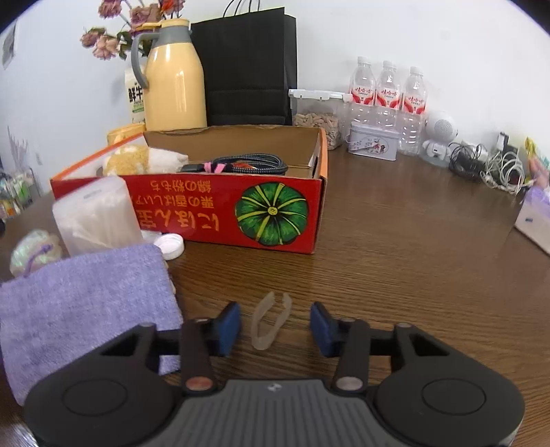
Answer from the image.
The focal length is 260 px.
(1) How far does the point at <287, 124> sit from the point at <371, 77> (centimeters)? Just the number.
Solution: 23.4
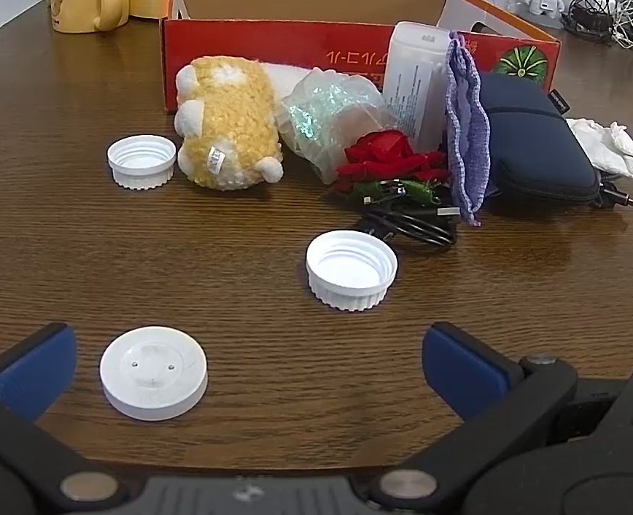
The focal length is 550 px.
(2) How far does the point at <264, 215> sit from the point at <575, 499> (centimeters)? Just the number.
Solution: 24.7
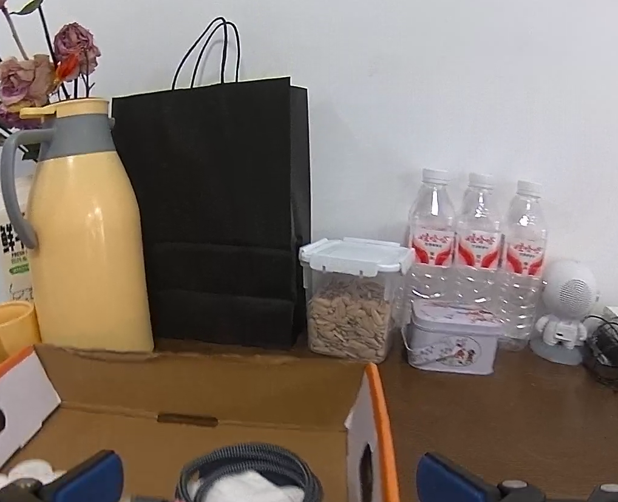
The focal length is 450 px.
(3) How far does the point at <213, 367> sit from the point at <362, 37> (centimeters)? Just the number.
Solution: 46.5
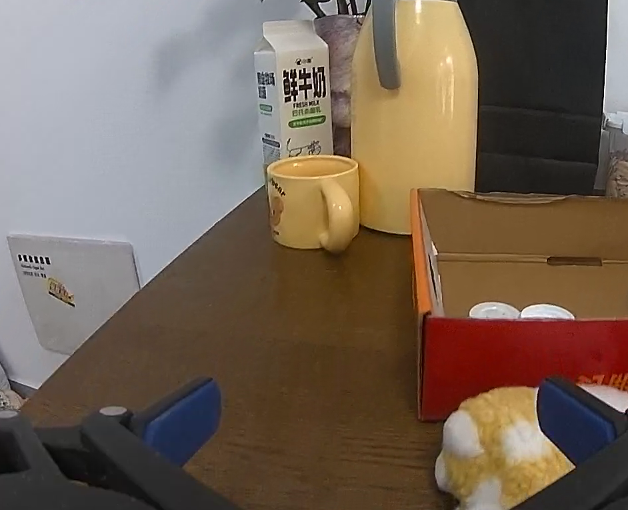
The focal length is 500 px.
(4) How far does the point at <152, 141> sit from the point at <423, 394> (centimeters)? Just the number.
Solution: 75.8
